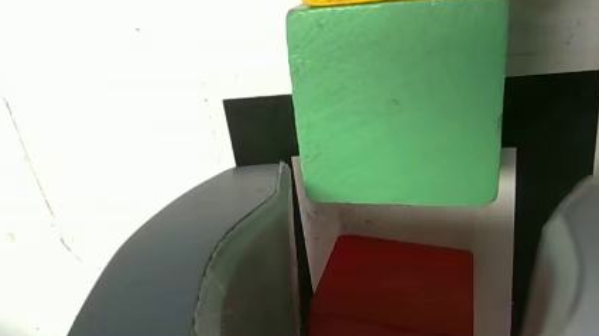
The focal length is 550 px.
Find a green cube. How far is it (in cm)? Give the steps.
Location: (396, 79)
Edges: (294, 100), (502, 100)
Size in pixels = 502 - 294 = 208 px
Actual size ≈ 4.0 cm
Distance from the camera = focal length · actual size / size in pixels = 550 · 4.0 / 208 = 10.6 cm
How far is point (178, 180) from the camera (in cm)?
17.8
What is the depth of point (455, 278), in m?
0.146
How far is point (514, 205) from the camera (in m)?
0.149
